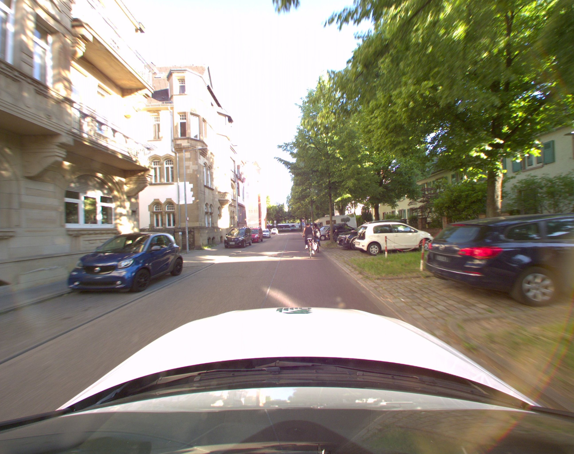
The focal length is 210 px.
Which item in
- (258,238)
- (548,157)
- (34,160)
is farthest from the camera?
(258,238)

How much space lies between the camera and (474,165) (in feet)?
32.4

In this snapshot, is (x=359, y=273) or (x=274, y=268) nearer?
(x=359, y=273)

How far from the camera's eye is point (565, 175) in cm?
1056

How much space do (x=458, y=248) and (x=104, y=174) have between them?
39.1 feet

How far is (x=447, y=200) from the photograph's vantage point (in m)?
15.2

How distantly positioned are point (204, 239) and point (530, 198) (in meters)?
21.1

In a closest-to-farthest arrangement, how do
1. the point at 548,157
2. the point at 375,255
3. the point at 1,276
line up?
the point at 1,276 → the point at 375,255 → the point at 548,157

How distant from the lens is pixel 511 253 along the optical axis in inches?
144

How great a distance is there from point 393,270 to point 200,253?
1248 cm

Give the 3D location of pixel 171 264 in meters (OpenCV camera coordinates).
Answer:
(-4.02, 1.30, 7.24)

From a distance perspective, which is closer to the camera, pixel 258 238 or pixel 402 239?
pixel 402 239

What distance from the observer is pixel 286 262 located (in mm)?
9280

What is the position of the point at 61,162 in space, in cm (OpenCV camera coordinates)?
(-659, -178, 615)

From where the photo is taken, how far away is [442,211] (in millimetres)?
16881

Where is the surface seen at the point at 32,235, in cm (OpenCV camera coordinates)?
(-739, 28, 614)

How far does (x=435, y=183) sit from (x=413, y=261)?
2093 cm

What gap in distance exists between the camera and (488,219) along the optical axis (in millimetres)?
4138

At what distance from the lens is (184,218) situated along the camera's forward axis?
17.3 metres

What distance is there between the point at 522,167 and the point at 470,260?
17856 mm

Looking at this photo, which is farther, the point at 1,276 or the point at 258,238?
the point at 258,238

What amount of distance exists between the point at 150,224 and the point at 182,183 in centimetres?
412

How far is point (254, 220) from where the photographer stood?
175ft
